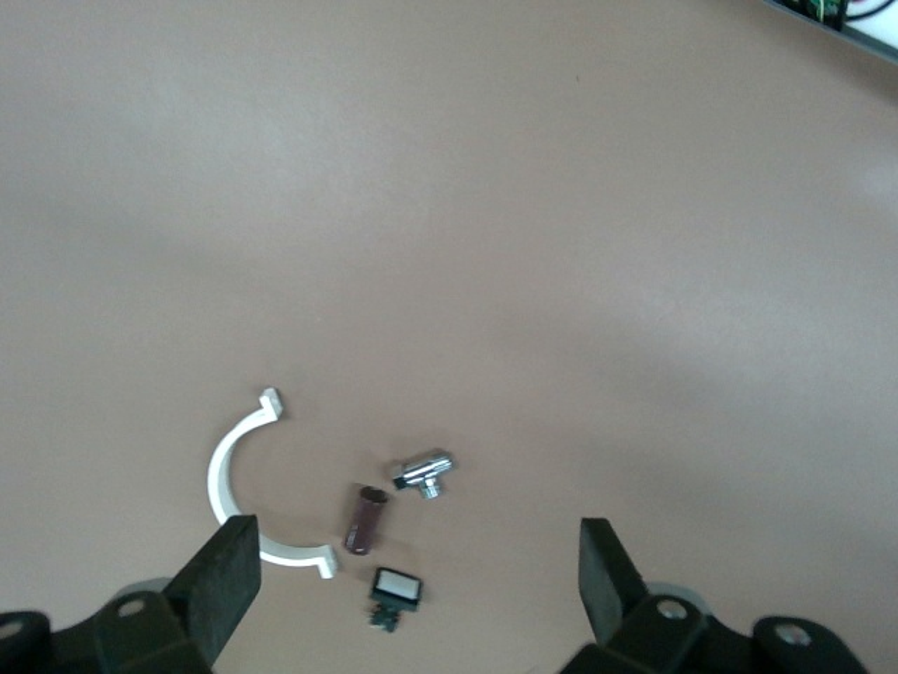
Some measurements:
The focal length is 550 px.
How far are the pincers' tips from the small black switch located at column 396, row 594? (Unit: cm) -> Around 42.5 centimeters to the small black switch located at column 396, row 594.
How far are the pincers' tips from the brown block located at column 366, row 520? (Unit: cm) -> Around 39.4 centimeters to the brown block located at column 366, row 520.
How far are the pincers' tips from the chrome fitting located at column 423, row 473? (Unit: cm) -> Around 37.0 centimeters to the chrome fitting located at column 423, row 473.
